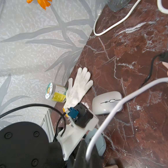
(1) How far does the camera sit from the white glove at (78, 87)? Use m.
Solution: roughly 0.426 m
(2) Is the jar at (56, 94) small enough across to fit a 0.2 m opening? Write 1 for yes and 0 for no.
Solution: 1
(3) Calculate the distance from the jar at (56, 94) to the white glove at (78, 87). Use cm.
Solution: roughly 11.1 cm
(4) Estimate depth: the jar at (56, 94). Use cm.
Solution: roughly 45.0 cm
